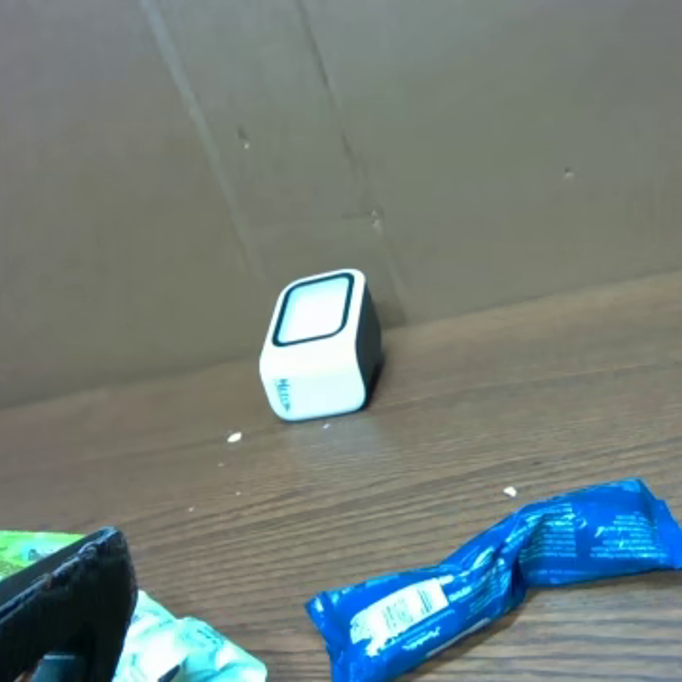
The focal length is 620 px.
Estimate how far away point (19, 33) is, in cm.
58.4
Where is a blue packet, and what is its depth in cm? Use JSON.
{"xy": [593, 533], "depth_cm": 29.9}
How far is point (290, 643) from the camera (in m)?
0.326
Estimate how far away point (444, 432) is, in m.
0.464
